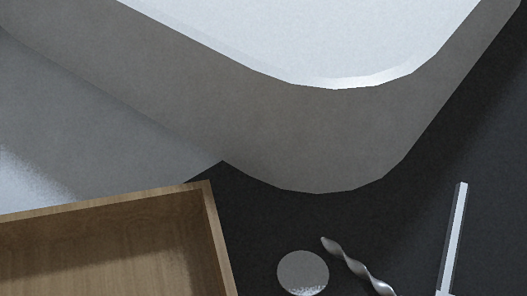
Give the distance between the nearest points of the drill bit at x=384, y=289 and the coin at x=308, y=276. around 5 mm
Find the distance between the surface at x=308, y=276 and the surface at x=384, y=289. around 36 mm
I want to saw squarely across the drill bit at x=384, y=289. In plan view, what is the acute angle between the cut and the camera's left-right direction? around 47 deg
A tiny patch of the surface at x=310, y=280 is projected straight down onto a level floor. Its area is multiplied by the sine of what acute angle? around 90 deg
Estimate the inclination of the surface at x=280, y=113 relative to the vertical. around 0 deg
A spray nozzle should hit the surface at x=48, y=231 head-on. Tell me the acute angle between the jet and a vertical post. around 90 deg
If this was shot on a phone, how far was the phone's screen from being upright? around 49 deg
